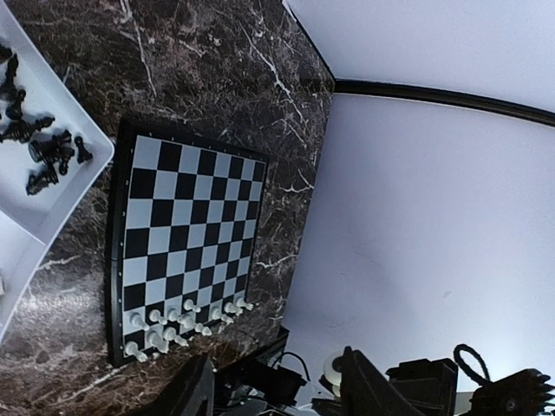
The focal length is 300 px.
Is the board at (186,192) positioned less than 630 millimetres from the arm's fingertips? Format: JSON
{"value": true}
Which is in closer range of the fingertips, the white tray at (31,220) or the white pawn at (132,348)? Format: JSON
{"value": "white tray"}
